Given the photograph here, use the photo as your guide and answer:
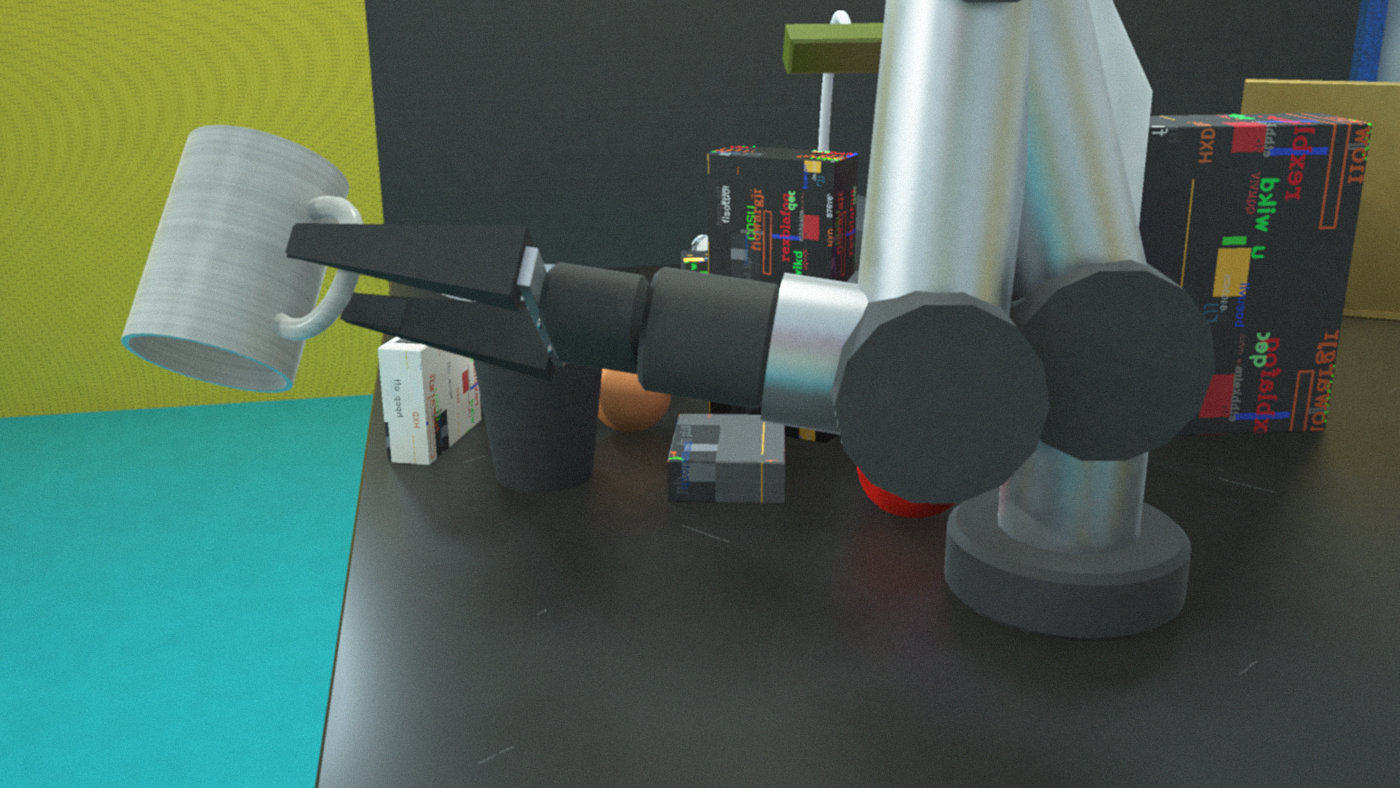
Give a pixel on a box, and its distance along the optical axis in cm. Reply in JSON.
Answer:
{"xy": [726, 460], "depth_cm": 75.8}

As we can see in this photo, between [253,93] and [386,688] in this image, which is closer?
[386,688]

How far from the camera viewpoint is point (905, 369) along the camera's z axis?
536mm

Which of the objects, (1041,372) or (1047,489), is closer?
(1041,372)

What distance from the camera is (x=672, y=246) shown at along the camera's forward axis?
152.5 centimetres

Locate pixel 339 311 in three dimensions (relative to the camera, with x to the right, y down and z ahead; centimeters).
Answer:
(-16.1, -3.7, 57.7)

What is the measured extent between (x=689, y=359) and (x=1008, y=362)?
5.40 inches

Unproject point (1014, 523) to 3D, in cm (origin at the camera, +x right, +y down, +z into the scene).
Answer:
(15.4, 6.3, 62.9)

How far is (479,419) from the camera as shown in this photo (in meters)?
0.903

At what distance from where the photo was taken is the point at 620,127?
1470 millimetres

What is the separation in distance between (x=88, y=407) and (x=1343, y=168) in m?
3.261

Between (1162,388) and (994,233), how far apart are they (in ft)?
0.349

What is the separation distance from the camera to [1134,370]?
0.570 metres

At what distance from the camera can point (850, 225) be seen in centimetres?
83.7

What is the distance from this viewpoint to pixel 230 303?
57.3cm

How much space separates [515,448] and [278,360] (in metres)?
0.206

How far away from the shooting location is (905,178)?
21.56 inches

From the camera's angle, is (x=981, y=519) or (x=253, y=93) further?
(x=253, y=93)
